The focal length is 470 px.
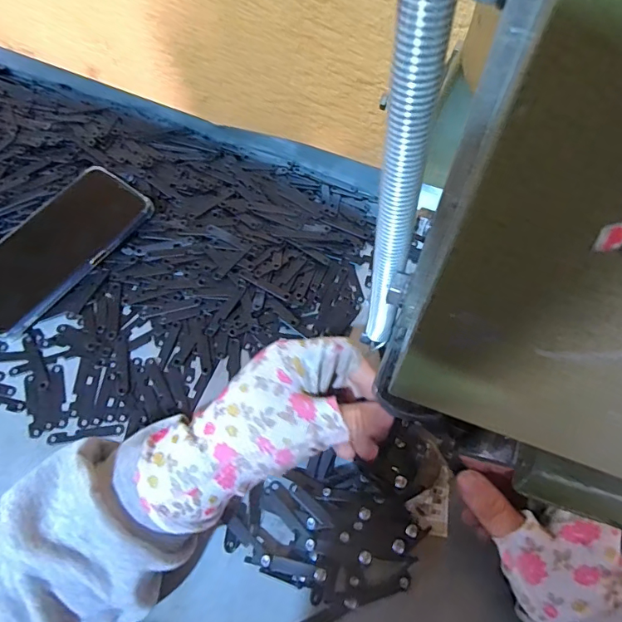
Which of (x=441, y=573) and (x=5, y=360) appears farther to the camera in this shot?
(x=5, y=360)

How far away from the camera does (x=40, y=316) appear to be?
40.7cm

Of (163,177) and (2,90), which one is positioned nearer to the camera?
(163,177)

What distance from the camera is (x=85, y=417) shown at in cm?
37.0

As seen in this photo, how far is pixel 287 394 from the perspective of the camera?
272 millimetres

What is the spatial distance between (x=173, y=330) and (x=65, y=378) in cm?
8.6

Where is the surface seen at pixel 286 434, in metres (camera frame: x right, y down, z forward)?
(-0.013, 0.068, 0.263)

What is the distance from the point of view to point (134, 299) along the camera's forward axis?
415 millimetres

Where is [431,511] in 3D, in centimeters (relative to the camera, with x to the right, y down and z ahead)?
(8.9, 14.6, 33.7)

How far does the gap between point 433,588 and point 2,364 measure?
0.366 meters

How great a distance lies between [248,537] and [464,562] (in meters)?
0.150

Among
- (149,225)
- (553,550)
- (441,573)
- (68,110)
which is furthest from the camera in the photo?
(68,110)

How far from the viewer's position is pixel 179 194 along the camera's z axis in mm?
462

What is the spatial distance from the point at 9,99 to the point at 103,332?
295 mm

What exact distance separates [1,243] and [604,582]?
0.505 meters

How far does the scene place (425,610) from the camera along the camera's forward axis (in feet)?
1.030

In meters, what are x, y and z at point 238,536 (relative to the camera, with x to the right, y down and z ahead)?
(-0.048, 0.154, 0.328)

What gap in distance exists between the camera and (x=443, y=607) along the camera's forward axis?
0.314m

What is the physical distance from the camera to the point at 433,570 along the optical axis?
32.2cm

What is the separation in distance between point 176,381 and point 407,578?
0.221 meters

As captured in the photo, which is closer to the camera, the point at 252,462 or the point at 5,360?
the point at 252,462

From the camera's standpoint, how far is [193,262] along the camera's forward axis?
42.8 cm

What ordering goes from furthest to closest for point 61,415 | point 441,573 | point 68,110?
1. point 68,110
2. point 61,415
3. point 441,573
